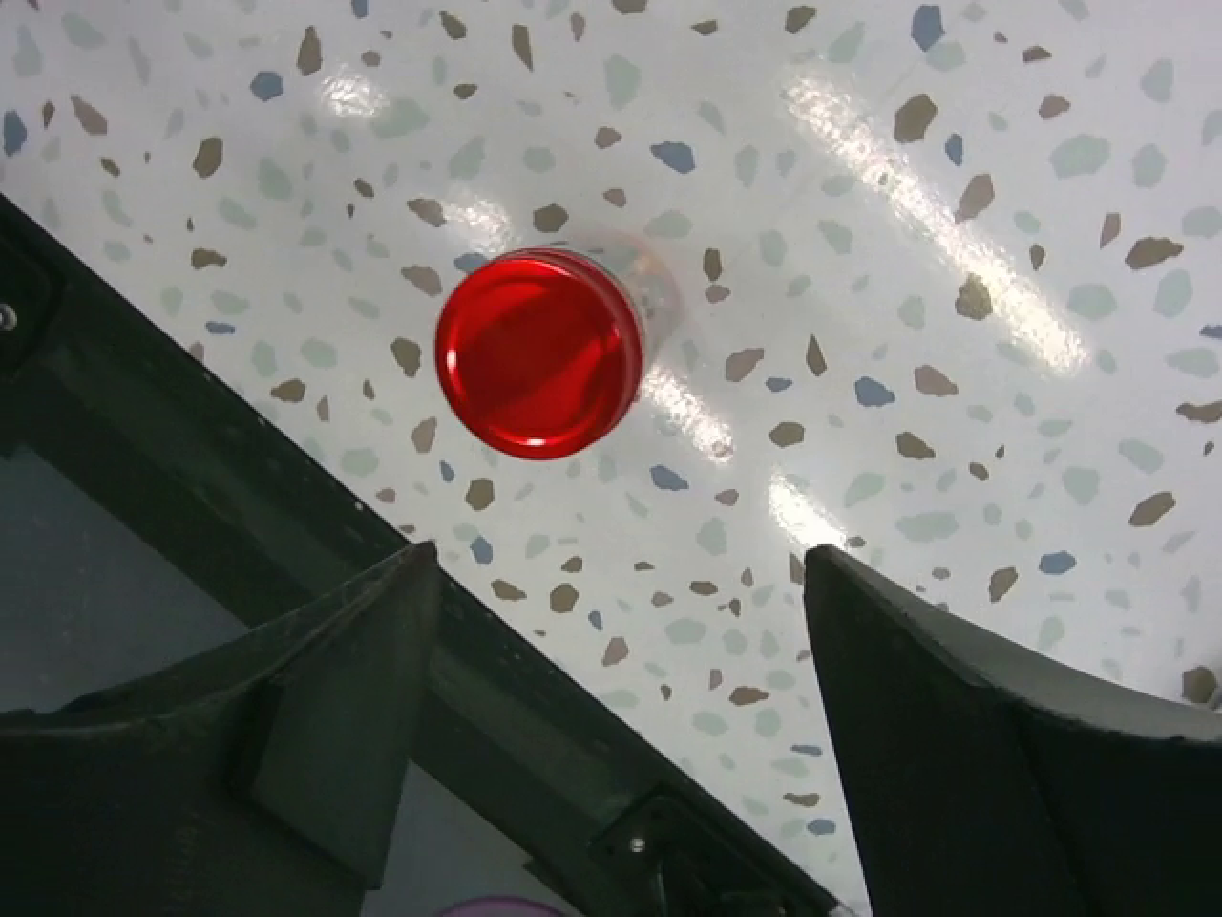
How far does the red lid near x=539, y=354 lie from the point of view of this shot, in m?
approx. 0.223 m
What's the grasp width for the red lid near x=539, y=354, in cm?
approx. 6.4 cm
